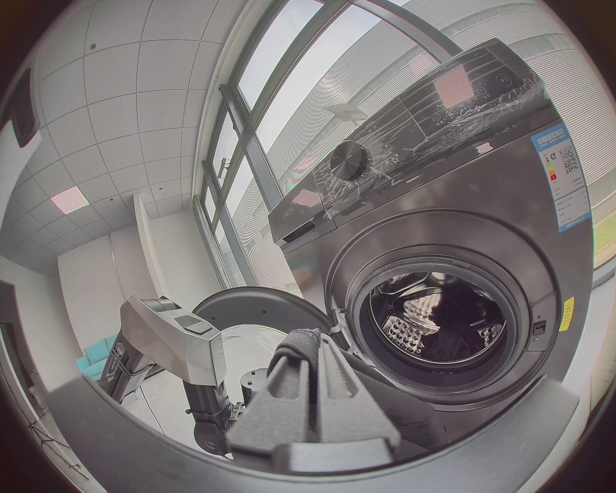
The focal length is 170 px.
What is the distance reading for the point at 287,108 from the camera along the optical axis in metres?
1.088

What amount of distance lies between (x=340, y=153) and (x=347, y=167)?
28 millimetres

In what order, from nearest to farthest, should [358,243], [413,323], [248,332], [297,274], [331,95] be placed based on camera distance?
[358,243], [248,332], [297,274], [413,323], [331,95]

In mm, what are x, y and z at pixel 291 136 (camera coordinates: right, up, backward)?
(-129, 866, -1161)

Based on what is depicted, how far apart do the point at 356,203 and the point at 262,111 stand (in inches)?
61.92

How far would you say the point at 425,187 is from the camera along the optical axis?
173 millimetres

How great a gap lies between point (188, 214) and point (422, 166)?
4150 millimetres

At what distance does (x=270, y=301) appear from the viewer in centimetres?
35.0

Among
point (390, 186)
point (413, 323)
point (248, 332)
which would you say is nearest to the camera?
point (390, 186)

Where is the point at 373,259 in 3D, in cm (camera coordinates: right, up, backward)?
(11.2, -2.2, -27.2)

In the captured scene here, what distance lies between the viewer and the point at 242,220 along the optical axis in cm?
220.4

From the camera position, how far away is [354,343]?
1.206 feet

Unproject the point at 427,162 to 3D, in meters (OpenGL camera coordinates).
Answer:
(0.141, 0.099, -0.158)

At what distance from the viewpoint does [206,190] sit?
9.395 feet

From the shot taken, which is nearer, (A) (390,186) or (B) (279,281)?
(A) (390,186)

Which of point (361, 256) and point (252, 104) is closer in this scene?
point (361, 256)

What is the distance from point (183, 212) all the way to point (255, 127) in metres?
2.871

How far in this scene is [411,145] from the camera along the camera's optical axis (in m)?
0.161

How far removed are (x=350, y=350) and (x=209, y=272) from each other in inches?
134.53

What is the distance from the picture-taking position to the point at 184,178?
2.461m

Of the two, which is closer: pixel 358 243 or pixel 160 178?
pixel 358 243

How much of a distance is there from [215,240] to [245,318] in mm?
3416

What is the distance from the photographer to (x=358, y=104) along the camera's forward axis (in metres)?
0.738
